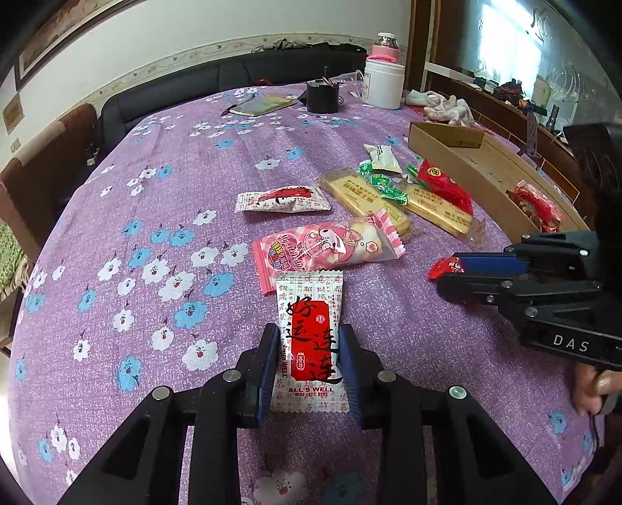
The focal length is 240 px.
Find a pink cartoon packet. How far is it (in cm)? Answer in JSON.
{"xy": [327, 246], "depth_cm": 14.6}
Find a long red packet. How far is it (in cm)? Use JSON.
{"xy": [444, 187], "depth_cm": 18.8}
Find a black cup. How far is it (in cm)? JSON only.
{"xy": [322, 95], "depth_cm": 33.0}
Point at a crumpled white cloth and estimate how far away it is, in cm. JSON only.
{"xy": [447, 106], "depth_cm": 38.2}
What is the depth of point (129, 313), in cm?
13.1
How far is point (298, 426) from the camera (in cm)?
9.7
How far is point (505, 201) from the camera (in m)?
0.165
